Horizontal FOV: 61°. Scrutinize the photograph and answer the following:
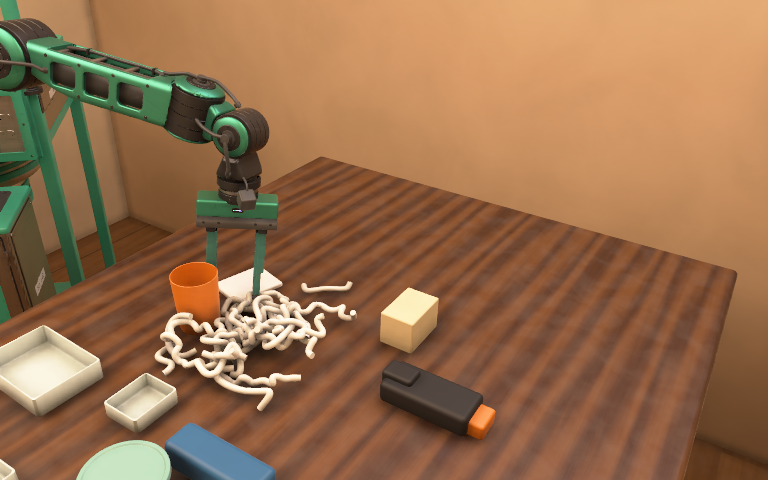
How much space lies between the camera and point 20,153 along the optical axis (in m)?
1.447

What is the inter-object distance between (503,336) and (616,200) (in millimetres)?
810

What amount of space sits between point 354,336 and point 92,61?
2.002ft

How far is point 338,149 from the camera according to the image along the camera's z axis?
2170 mm

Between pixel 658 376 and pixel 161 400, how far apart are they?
2.456 ft

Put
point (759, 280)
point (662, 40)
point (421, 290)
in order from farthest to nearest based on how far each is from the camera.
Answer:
point (759, 280) > point (662, 40) > point (421, 290)

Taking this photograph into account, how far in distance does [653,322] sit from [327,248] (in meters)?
0.632

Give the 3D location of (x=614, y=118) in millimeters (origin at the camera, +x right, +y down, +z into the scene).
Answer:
(584, -308, 1649)

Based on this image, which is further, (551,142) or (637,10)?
(551,142)

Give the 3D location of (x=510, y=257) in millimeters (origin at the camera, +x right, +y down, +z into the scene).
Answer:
(257, 36, 1322)

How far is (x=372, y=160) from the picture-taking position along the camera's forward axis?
2113 mm

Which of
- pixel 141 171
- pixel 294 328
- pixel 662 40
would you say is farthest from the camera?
pixel 141 171

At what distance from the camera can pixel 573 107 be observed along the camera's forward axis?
1.693 metres

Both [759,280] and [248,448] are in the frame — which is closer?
[248,448]

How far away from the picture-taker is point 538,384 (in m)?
0.995

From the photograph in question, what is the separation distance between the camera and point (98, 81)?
1.026 metres

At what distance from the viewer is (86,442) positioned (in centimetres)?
87.2

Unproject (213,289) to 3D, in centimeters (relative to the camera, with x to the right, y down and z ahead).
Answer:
(-27.5, 8.0, 104.9)

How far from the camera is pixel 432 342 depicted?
1077 millimetres

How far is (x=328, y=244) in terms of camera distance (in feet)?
4.419

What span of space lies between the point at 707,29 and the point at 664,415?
946 mm

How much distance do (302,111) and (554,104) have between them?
34.04 inches
